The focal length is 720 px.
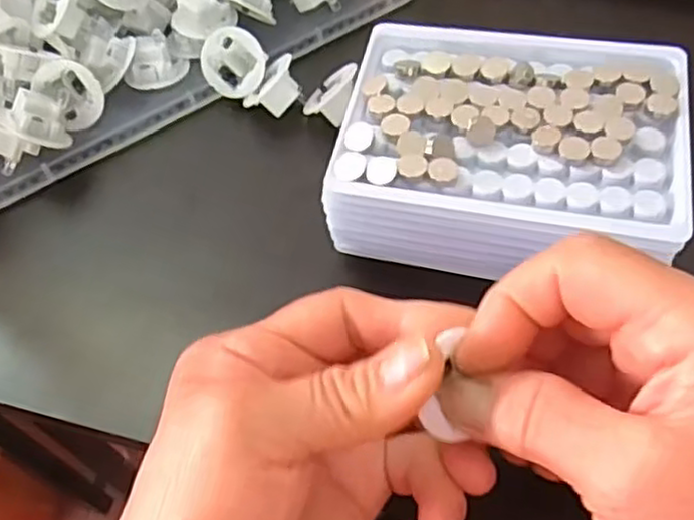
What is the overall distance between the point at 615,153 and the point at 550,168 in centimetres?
2.4

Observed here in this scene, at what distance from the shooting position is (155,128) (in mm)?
365

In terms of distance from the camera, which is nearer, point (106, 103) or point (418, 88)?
point (418, 88)

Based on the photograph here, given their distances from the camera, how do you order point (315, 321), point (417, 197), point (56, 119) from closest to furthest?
1. point (315, 321)
2. point (417, 197)
3. point (56, 119)

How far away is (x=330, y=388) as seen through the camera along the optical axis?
205mm

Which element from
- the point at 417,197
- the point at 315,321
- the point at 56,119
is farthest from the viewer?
the point at 56,119

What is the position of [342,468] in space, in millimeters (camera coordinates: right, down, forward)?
(-1, 68, 235)

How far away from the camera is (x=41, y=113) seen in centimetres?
34.0

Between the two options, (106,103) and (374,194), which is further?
(106,103)

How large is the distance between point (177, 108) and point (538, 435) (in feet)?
0.841

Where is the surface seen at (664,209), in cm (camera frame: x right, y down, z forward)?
(11.3, -1.8, 25.5)

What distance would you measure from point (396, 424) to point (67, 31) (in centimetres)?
27.2

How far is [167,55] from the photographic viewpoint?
0.374m

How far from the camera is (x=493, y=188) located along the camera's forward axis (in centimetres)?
26.6

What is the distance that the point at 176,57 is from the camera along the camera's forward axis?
1.247ft

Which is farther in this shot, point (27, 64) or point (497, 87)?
point (27, 64)

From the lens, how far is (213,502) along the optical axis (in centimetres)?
18.8

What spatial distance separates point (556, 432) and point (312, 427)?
0.066 meters

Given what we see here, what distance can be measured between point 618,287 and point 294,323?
9.9cm

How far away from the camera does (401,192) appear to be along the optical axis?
26.7 cm

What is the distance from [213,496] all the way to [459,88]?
18.3 cm

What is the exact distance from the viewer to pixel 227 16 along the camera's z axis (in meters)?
0.379

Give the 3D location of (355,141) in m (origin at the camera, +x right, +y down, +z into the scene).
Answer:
(0.003, -0.046, 0.278)
